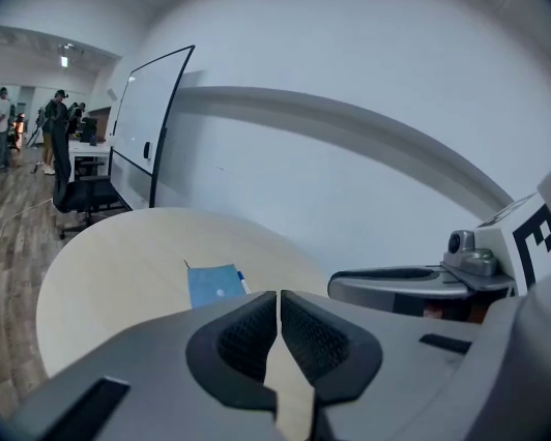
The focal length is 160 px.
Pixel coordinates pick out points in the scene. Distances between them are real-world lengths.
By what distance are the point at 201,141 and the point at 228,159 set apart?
1.121 feet

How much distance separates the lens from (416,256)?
72.4 centimetres

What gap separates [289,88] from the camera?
669 millimetres

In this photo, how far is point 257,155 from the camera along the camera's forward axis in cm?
97.8

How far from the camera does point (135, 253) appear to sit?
0.43 metres

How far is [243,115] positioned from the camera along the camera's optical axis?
960 mm

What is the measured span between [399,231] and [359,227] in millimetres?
235

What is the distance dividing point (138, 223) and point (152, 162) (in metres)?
0.57

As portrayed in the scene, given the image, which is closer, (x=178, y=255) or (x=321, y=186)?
(x=178, y=255)

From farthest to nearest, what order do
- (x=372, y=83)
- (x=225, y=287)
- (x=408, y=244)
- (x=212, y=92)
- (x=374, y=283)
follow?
1. (x=212, y=92)
2. (x=408, y=244)
3. (x=372, y=83)
4. (x=225, y=287)
5. (x=374, y=283)

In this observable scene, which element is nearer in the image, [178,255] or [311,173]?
[178,255]

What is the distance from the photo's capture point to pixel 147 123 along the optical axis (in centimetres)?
87.0

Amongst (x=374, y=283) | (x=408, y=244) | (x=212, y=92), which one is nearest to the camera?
(x=374, y=283)

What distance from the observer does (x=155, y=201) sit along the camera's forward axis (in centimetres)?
148.0

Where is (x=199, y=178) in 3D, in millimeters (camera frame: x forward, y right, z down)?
(1187, -625, -341)

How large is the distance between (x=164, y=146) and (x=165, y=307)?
163.2 cm

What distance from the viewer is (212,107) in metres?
1.04

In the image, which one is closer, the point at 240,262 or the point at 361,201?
the point at 240,262

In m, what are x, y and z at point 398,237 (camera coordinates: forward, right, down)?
(0.755, 0.701, 0.103)

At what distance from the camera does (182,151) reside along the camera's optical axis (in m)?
1.22

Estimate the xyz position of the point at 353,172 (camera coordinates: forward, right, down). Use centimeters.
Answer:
(79.3, 43.6, -26.8)

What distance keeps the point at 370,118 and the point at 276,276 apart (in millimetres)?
881

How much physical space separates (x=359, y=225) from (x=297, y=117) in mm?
745
